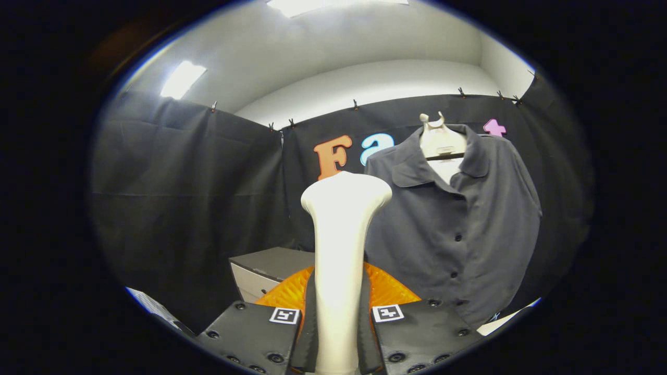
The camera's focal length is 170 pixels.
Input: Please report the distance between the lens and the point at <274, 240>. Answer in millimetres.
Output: around 1127 mm
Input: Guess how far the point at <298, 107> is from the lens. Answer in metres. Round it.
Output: around 2.13 m
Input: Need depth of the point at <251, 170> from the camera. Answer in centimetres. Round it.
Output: around 107 cm
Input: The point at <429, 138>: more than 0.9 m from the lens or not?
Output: no
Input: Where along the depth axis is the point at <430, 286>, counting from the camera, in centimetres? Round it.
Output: around 29 cm
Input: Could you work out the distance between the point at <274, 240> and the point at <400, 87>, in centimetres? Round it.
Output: around 235 cm
